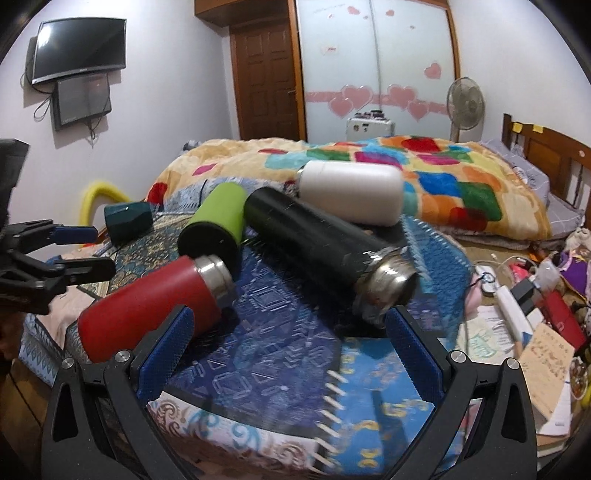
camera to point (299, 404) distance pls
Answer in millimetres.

118 millimetres

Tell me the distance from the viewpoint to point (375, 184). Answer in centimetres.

25.5 centimetres

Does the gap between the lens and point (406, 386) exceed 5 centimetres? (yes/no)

Yes

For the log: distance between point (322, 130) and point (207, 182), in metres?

1.686 metres

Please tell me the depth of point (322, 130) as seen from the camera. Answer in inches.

75.8 inches

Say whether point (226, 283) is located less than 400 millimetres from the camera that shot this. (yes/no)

Yes

